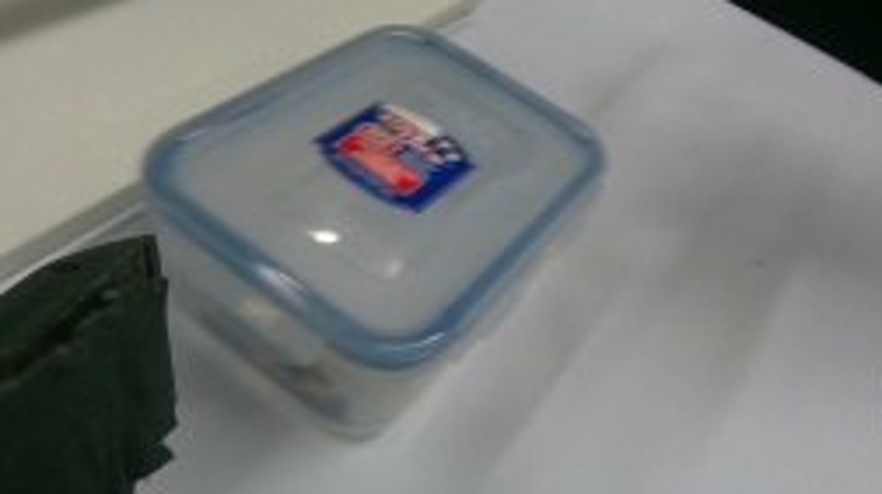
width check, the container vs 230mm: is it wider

Nope.

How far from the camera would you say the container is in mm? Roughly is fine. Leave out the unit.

199

